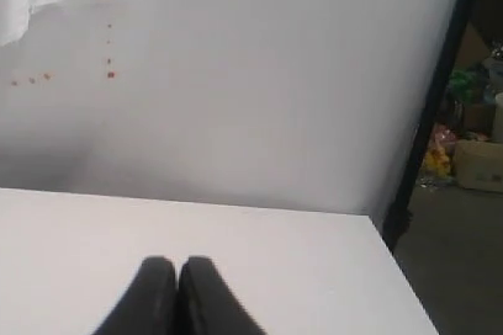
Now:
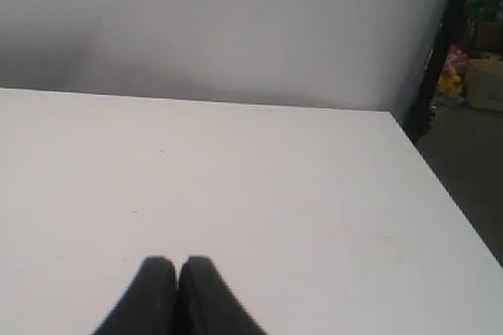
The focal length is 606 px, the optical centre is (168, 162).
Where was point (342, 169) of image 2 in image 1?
[323, 276]
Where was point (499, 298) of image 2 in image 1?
out of view
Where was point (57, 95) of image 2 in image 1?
[61, 197]
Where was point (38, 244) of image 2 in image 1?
out of view
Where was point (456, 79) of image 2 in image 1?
[445, 159]
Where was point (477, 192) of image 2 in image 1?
[467, 274]
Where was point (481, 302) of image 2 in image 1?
out of view
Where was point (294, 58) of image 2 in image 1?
[280, 164]
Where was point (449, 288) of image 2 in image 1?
out of view
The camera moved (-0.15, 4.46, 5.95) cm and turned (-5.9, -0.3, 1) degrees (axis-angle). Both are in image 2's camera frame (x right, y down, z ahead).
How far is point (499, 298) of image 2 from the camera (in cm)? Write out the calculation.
In image 1: out of view, so can't triangulate
Depth by eye ≈ 46.0 cm
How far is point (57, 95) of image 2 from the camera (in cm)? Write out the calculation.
In image 1: (61, 197)
Lens distortion: small
Without the rotation = (61, 197) rotated by (5.9, 0.3, -1) degrees = (64, 136)
Disparity in y = 136 - 95 = 41 px
Pixels from centre = 136 - 162 = -26 px
Depth = (focal length · move down - pixels from centre · move ahead) / disparity = (606 · 4.46 - (-26) · 5.95) / 41 = (2702.76 - (-154.7)) / 41 = 2857.46 / 41 = 69.7 cm
